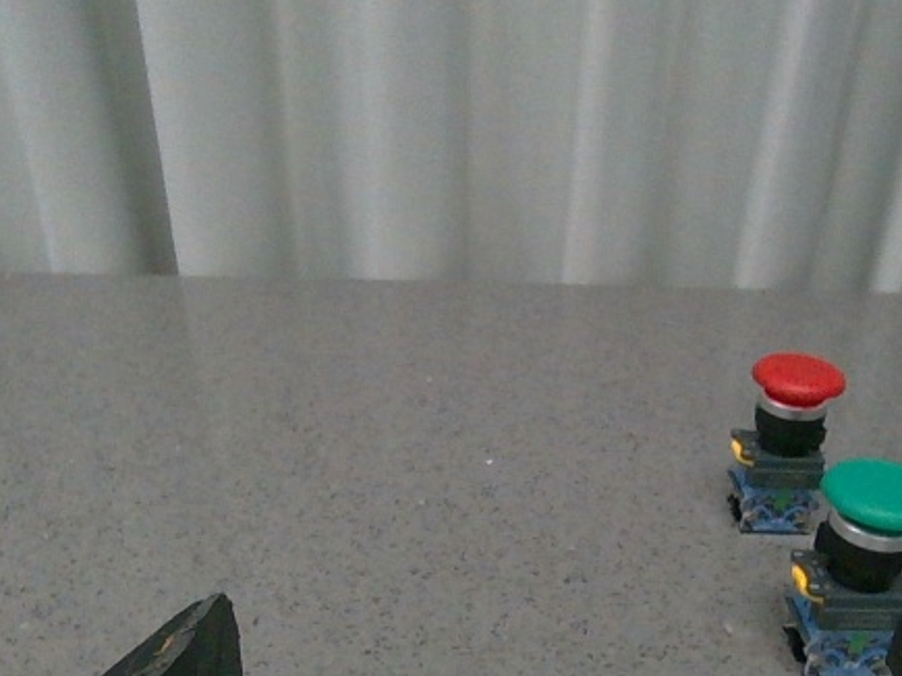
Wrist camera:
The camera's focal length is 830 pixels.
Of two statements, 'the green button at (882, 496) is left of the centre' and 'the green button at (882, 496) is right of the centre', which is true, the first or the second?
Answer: the second
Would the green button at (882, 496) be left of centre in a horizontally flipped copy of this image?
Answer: yes
